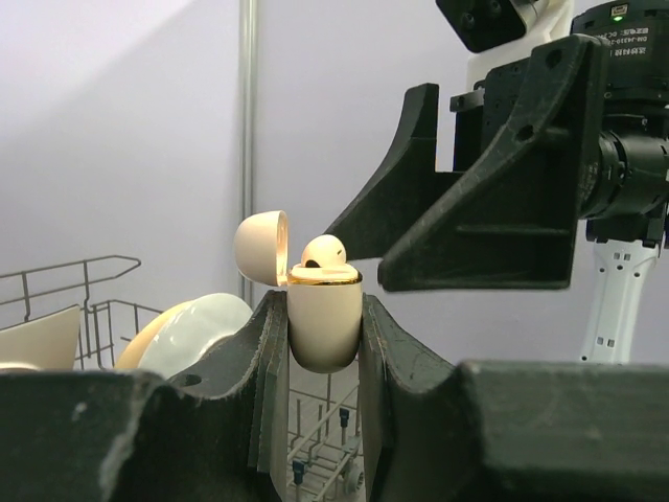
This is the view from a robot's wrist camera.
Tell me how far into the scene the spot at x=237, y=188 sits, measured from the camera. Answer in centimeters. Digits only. 101.3
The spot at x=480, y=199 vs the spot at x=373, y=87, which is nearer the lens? spot at x=480, y=199
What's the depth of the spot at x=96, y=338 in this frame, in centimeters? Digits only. 68.5
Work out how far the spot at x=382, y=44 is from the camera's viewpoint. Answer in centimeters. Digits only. 82.9
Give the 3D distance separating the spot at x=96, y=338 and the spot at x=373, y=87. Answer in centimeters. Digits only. 70.5
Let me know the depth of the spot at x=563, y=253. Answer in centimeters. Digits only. 16.6
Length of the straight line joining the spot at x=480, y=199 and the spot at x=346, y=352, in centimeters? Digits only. 8.5
